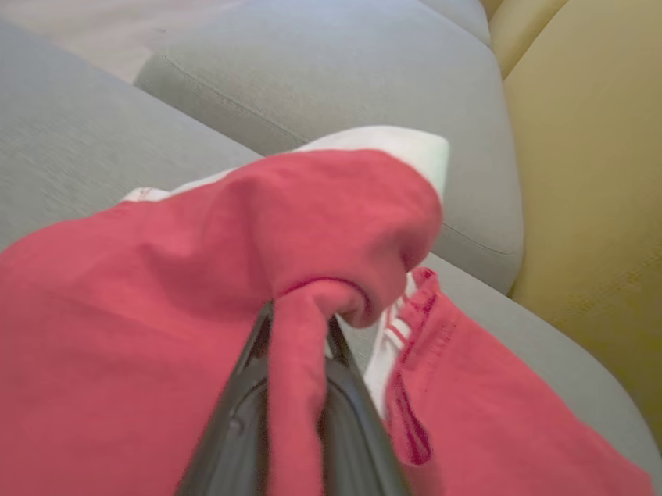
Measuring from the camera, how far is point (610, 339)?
0.450 m

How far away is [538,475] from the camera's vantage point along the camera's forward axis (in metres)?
0.183

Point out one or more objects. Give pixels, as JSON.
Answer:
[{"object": "red cloth", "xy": [103, 342]}]

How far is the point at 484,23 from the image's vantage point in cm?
162.1

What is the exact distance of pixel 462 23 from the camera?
1374mm

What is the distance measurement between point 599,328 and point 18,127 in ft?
1.871

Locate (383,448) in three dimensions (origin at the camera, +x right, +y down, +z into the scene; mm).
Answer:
(8, 32, 60)

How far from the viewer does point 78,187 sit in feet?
0.686

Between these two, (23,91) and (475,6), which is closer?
(23,91)

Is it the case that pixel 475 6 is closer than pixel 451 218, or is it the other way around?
pixel 451 218

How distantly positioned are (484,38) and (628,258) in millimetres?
1246

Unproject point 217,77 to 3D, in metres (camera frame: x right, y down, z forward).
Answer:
(-0.134, -0.201, 0.458)

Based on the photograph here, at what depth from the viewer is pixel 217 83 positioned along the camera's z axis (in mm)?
455

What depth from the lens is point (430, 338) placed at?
0.215 m

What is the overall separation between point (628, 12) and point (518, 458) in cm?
91.4

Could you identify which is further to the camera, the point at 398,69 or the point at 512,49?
the point at 512,49

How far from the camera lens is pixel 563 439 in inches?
7.97

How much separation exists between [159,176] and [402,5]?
3.366 ft
